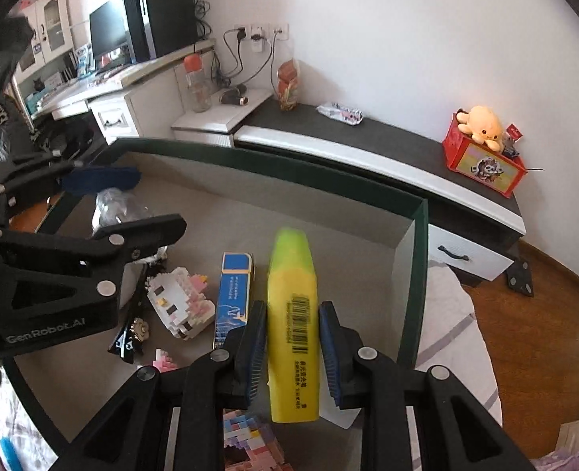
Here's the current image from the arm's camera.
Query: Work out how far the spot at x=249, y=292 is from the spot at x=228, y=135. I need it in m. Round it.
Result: approx. 0.82 m
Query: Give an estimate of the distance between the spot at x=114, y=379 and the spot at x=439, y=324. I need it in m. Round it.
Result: approx. 0.23 m
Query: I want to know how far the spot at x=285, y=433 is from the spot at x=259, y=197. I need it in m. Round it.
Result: approx. 0.16 m
